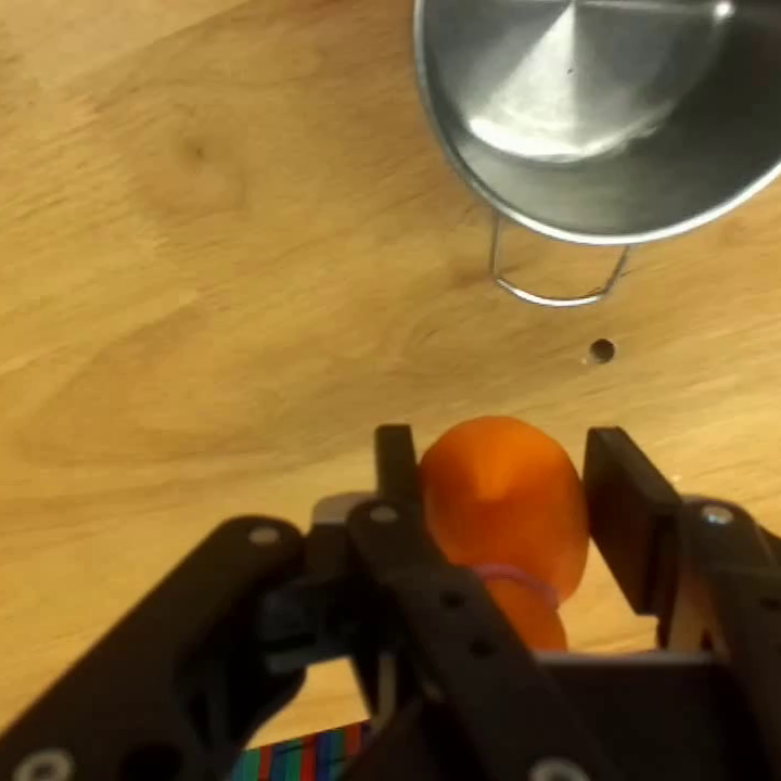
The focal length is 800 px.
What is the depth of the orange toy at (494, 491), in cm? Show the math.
Real size ≈ 3.9 cm
Opposite edges: (442, 434), (578, 584)
Size in the image = √((578 − 442)² + (584 − 434)²) = 202 px
Distance = focal length × real size / size in the image = 800 × 3.9 / 202 = 15.4 cm
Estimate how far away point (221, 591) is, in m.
0.105
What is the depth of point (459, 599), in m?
0.097
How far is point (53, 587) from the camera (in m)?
0.336
